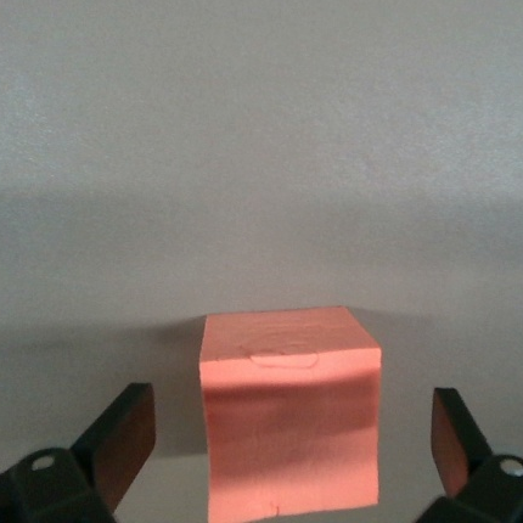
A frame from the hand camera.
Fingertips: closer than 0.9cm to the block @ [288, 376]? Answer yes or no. No.
